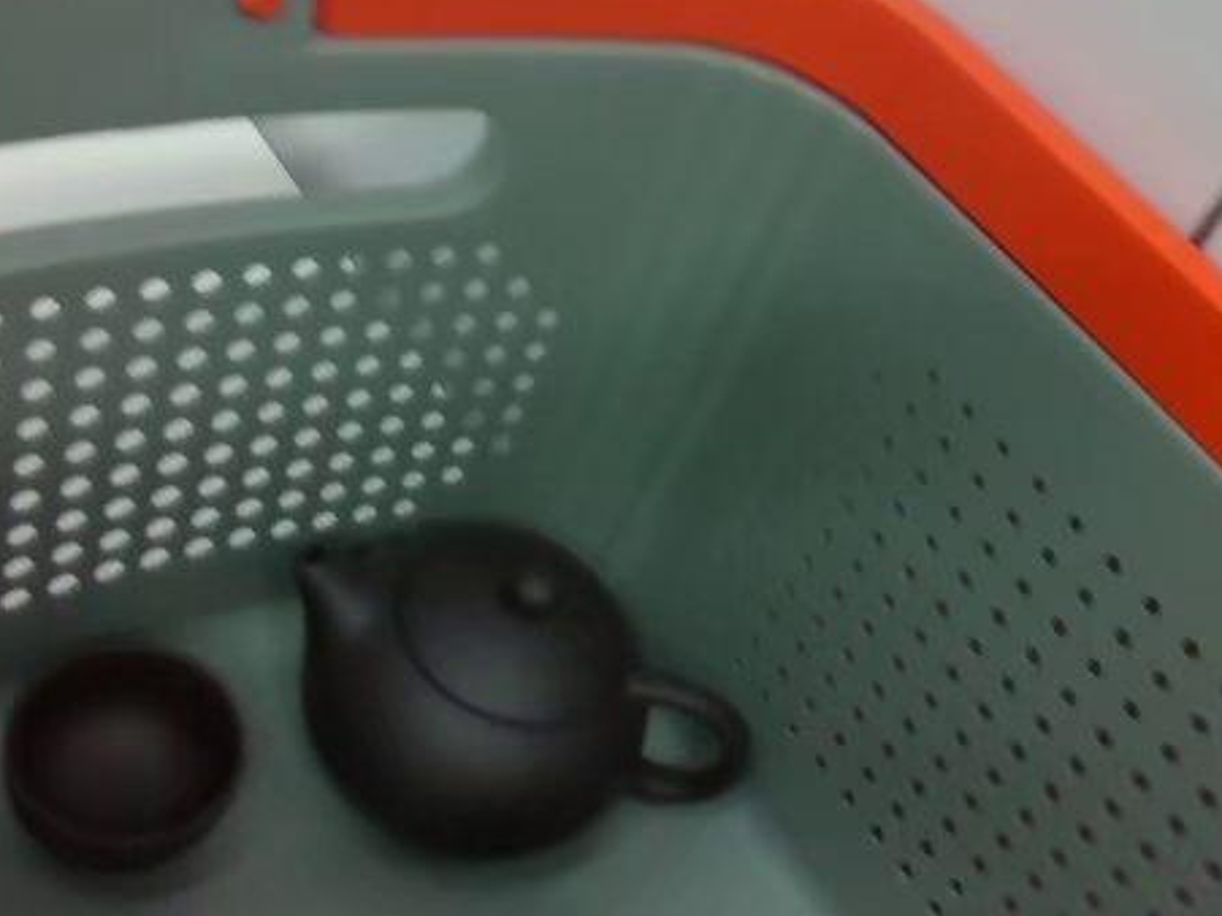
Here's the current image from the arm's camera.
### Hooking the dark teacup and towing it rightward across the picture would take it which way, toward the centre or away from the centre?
toward the centre

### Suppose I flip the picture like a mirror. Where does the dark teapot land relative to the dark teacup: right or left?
left

